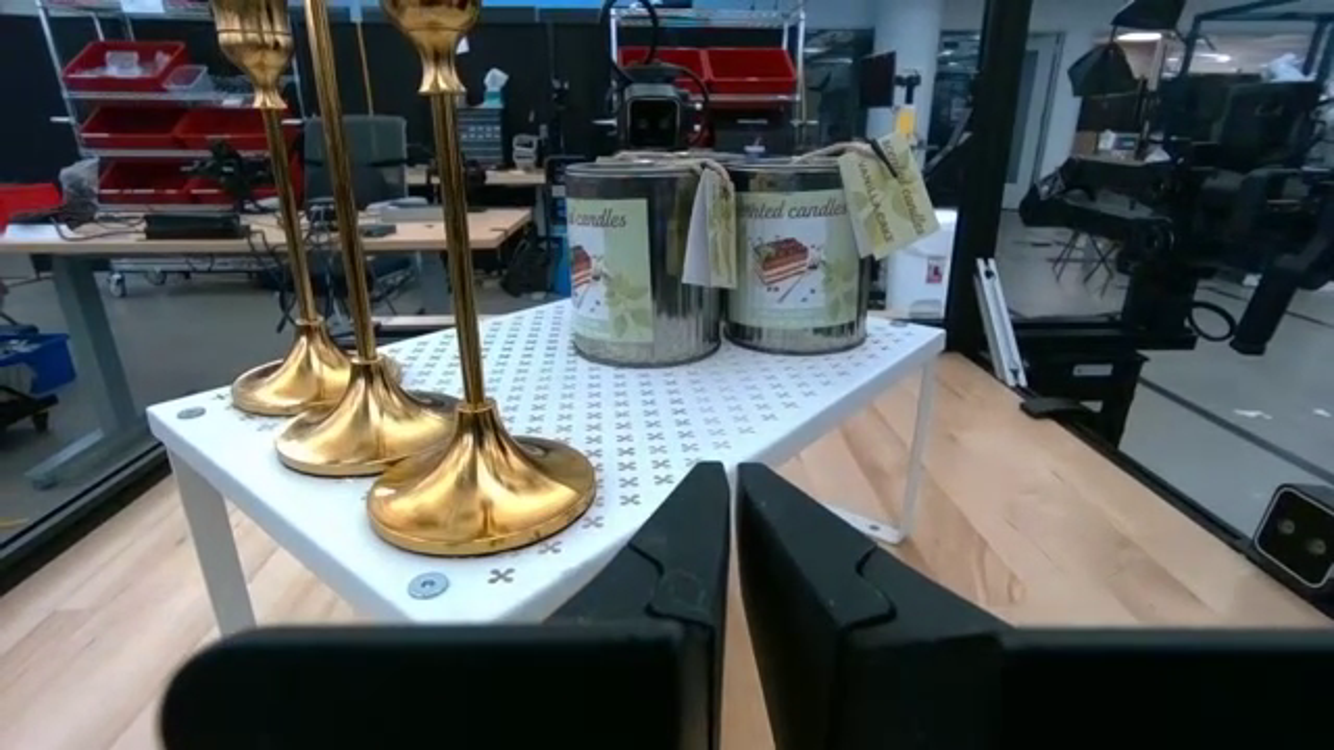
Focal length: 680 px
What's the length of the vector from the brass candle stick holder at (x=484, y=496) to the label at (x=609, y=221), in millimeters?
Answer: 156 mm
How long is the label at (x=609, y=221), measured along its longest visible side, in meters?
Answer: 0.064 m
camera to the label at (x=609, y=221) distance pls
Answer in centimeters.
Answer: 29.8 cm
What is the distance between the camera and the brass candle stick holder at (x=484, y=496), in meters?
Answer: 0.183 m
